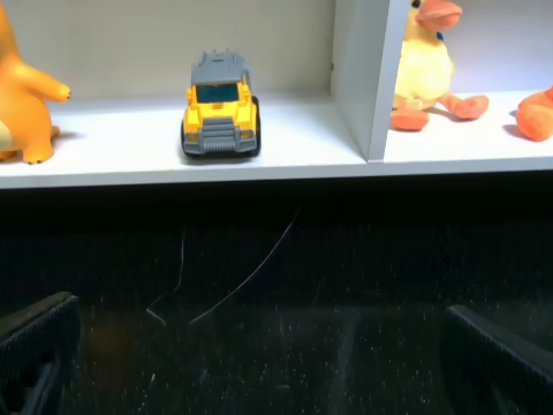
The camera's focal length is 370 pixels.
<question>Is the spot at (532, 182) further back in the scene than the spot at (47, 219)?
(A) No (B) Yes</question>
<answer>(B) Yes</answer>
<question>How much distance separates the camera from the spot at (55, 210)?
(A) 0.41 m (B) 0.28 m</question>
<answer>(A) 0.41 m</answer>
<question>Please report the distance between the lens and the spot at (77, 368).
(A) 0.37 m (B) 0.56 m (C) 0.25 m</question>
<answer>(C) 0.25 m</answer>
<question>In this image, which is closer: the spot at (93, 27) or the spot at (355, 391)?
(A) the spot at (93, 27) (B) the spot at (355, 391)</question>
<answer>(B) the spot at (355, 391)</answer>
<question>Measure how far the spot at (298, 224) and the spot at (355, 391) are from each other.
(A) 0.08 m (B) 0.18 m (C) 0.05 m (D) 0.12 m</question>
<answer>(B) 0.18 m</answer>
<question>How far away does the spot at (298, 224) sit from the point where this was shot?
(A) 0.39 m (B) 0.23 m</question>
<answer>(A) 0.39 m</answer>
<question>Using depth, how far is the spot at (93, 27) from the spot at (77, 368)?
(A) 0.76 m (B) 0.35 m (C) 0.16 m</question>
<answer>(B) 0.35 m</answer>
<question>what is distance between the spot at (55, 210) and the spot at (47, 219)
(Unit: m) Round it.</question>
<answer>0.02 m</answer>
